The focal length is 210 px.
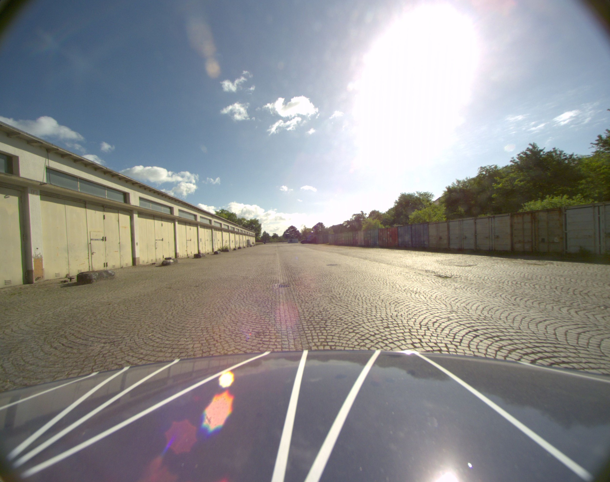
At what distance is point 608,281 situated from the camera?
6.42m

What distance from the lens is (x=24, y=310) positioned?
18.1 ft

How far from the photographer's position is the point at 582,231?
10.5m

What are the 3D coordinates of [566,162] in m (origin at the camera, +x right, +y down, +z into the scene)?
(31.28, -9.64, 25.71)

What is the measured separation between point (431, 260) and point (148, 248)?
1967 cm

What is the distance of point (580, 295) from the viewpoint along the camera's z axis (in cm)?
544

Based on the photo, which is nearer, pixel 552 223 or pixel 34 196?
pixel 34 196

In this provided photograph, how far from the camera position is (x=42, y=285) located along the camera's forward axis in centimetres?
852

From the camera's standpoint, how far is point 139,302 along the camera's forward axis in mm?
6112

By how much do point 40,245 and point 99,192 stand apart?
4.39 meters

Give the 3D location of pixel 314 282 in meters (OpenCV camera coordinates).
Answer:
(0.32, 1.52, 8.44)

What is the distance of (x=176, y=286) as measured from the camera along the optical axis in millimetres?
8202

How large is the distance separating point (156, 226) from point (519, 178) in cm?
4343

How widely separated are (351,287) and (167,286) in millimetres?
6976

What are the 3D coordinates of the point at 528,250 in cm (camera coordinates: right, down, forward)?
(1320, 41, 1274)

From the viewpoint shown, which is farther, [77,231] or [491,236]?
[491,236]

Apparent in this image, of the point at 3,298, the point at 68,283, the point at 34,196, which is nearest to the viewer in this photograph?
the point at 3,298

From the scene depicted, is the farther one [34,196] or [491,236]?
[491,236]

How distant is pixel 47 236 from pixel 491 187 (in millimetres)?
50790

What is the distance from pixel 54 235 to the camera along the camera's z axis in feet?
30.3

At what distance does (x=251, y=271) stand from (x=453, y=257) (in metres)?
12.6

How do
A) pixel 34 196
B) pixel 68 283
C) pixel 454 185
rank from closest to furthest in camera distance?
pixel 34 196, pixel 68 283, pixel 454 185

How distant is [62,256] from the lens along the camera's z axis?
9486 mm
